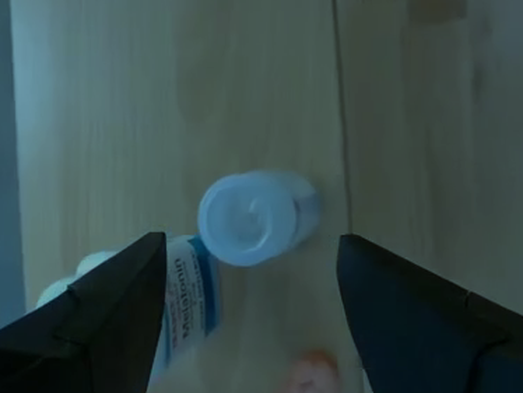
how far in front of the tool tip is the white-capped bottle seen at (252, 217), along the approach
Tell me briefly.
Approx. 4.0 centimeters.

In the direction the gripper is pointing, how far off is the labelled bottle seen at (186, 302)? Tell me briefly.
The labelled bottle seen at (186, 302) is 5.6 centimeters ahead.

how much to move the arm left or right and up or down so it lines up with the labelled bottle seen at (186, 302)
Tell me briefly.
Move 2.3 centimeters left and 5.3 centimeters down to align with the labelled bottle seen at (186, 302).

